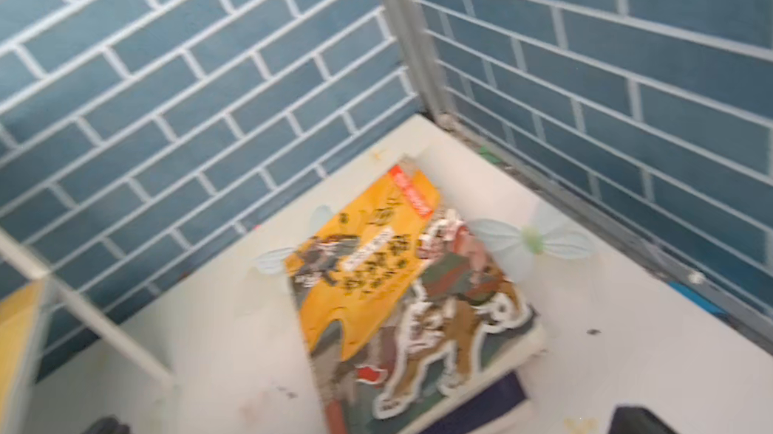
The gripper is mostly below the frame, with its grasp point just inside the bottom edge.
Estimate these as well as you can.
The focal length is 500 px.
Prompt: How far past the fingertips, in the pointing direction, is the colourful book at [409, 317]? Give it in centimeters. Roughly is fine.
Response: Looks like 24 cm.

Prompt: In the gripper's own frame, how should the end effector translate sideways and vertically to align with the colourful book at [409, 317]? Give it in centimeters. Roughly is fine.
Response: The alignment correction needed for the colourful book at [409, 317] in gripper coordinates is 4 cm right and 21 cm down.

